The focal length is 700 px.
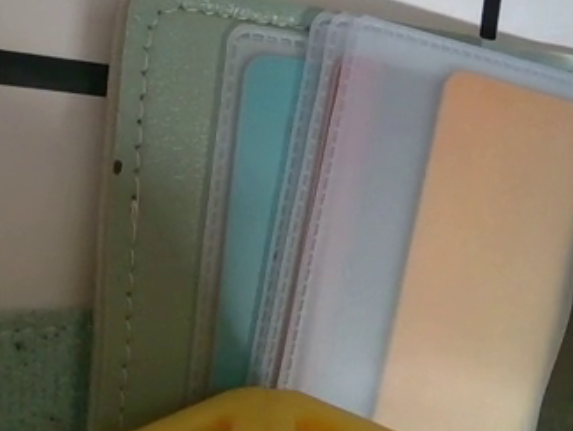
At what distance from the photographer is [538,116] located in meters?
0.11

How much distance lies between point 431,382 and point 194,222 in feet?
0.16

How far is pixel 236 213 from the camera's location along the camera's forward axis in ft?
0.30

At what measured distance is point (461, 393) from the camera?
116 millimetres

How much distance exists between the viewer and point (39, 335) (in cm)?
8.5

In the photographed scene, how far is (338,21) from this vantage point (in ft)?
0.30

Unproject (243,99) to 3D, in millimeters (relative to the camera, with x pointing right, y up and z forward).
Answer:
(-6, 15, 89)

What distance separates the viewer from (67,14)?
0.261ft

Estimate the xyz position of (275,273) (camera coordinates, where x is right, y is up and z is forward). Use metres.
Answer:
(-0.002, -0.008, 0.094)

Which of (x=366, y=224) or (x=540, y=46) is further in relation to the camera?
(x=540, y=46)

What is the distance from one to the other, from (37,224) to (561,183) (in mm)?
84

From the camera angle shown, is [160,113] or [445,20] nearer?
[160,113]

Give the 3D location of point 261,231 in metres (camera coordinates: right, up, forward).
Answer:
(-0.003, -0.002, 0.092)

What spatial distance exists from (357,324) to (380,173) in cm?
2.2

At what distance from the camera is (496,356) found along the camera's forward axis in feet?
0.39

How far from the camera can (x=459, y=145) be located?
10.5 centimetres

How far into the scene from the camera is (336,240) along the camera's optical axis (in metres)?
0.10

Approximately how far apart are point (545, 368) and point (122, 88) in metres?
0.09

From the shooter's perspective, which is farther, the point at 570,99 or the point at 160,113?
the point at 570,99

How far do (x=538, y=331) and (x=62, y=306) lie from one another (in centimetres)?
8.0
